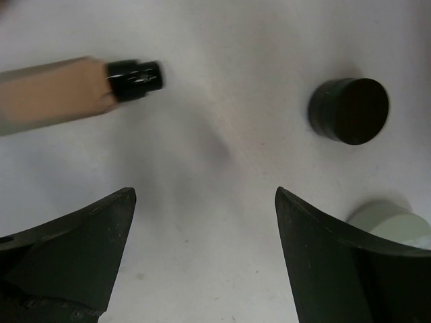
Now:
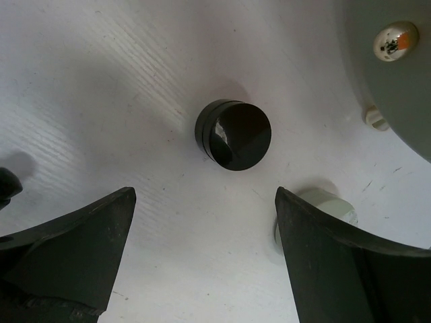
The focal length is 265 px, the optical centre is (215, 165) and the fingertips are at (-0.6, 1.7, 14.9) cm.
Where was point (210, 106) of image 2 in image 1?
[330, 82]
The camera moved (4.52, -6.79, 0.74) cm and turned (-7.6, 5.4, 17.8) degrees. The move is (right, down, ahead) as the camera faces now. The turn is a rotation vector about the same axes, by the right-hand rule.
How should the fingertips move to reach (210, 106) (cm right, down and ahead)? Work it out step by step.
Same point in image 1: (330, 82)
Lens distortion: small
With the camera's turn undone = (330, 82) rotated by (7.6, -5.4, -17.8) degrees = (271, 16)
Disparity in y = 16 - 106 = -90 px
Pixels from centre = 16 - 165 = -149 px
Depth = (focal length · move down - pixels from centre · move ahead) / disparity = (265 · (-6.79) - (-149) · 0.74) / (-90) = (-1799.35 - (-110.26)) / (-90) = -1689.09 / (-90) = 18.8 cm
Right of the camera = (x - centre x) · depth / focal length = (210 - 215) · 18.8 / 265 = -0.4 cm
Down from the camera = (y - centre y) · depth / focal length = (106 - 165) · 18.8 / 265 = -4.2 cm
From the fingertips = (right, down, depth) - fingertips = (-0.4, -4.2, 18.8) - (-0.6, 1.7, 14.9) = (0.2, -5.9, 3.9) cm
Between the fingers? no
